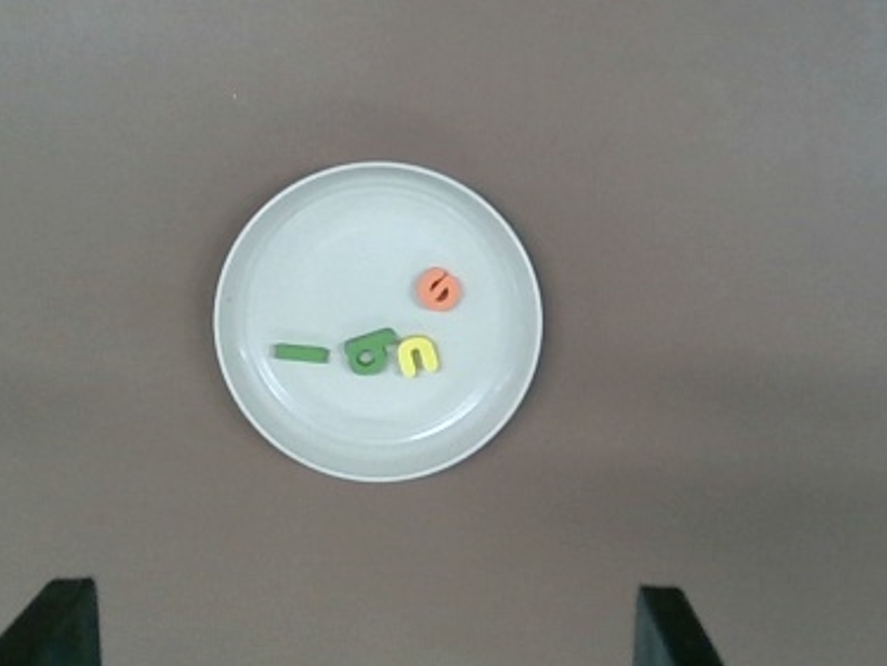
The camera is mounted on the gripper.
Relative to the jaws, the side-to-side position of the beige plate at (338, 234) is 2 inches to the left.
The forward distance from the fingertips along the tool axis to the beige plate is 16 inches.
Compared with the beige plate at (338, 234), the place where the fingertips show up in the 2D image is lower.
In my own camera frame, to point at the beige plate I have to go up.
